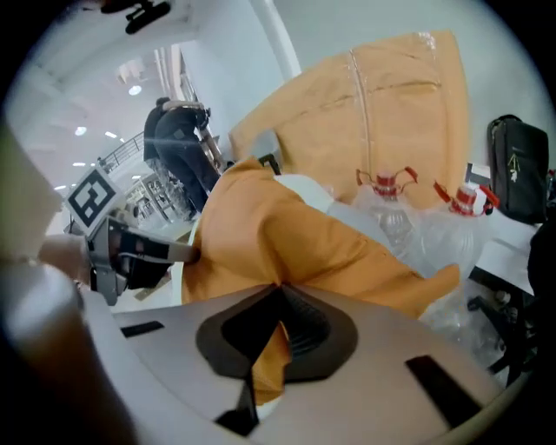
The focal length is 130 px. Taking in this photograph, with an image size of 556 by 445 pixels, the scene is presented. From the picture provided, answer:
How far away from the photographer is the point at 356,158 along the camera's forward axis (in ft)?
1.820

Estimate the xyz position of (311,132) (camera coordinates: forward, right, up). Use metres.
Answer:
(0.668, 0.194, 0.502)

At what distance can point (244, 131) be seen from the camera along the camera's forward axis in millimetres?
1184

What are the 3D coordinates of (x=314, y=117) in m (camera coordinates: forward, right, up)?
(0.593, 0.200, 0.549)

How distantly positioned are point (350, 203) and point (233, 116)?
1578mm

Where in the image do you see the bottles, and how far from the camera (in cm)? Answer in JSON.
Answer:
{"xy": [391, 205], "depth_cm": 32.3}

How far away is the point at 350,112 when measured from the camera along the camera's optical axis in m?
0.444

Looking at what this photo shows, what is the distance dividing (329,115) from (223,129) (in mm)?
1764

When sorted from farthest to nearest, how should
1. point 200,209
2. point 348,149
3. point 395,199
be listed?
point 200,209, point 348,149, point 395,199

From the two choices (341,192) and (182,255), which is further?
(341,192)

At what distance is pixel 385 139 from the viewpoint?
0.400 metres

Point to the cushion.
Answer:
(294, 235)

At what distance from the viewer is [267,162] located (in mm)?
733

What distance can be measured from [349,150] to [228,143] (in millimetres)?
1656

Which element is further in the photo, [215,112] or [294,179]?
[215,112]

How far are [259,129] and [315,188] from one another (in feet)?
3.059

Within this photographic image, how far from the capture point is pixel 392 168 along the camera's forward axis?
439mm

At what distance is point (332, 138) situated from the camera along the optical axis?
0.596m

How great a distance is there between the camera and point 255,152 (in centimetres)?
98.2
